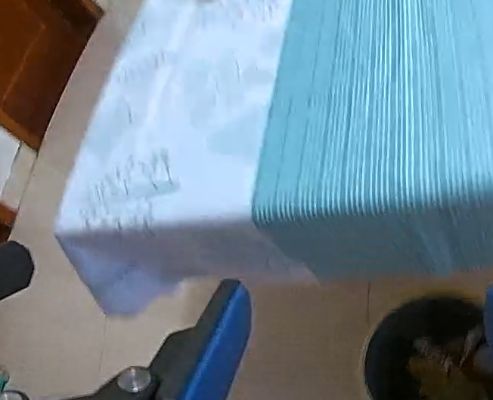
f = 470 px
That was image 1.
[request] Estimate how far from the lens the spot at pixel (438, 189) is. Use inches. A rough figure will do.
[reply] 10 in
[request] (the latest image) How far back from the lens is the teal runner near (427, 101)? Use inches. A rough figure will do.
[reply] 12 in
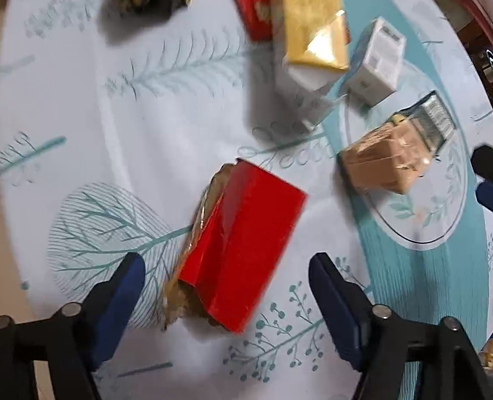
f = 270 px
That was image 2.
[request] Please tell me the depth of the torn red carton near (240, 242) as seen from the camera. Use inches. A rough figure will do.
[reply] 5 in
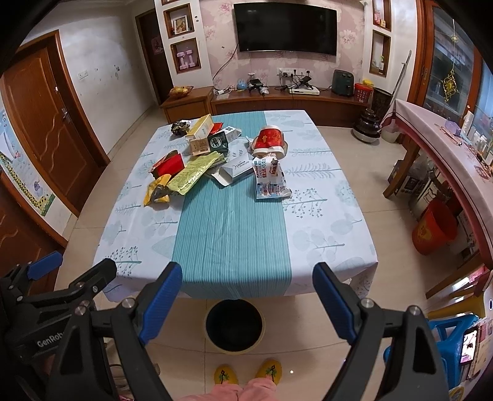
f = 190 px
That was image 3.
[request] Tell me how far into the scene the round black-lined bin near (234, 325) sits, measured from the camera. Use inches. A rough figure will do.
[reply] 30 in
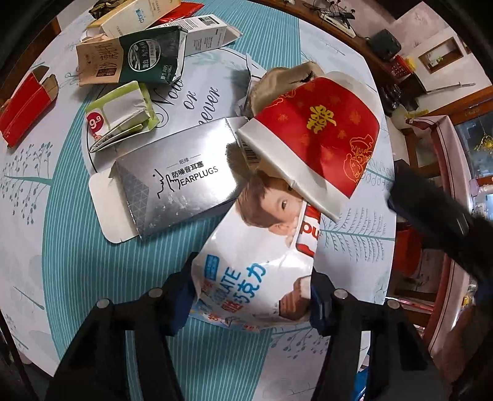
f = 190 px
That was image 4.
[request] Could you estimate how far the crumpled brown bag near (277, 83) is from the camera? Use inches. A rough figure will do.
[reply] 5 in
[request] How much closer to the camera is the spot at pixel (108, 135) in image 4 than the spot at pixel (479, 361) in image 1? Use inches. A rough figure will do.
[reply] 22 in
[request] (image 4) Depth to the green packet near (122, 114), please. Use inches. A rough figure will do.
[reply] 5 in
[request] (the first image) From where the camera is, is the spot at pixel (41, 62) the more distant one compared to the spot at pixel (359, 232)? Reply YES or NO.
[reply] YES
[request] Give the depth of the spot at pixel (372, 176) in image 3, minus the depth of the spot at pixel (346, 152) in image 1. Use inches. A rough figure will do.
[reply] 41 in
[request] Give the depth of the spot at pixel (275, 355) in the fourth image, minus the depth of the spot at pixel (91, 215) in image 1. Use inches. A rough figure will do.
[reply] -11 in
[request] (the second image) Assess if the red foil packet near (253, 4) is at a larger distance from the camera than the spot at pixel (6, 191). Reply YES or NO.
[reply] YES
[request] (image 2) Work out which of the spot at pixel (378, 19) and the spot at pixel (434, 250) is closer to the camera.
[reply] the spot at pixel (378, 19)
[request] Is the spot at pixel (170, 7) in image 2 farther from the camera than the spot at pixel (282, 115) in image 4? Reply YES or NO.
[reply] YES
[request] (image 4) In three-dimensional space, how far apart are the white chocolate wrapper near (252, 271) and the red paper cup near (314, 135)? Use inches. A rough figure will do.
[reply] 3 in
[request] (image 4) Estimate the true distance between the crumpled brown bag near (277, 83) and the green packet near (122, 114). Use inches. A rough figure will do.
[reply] 5 in
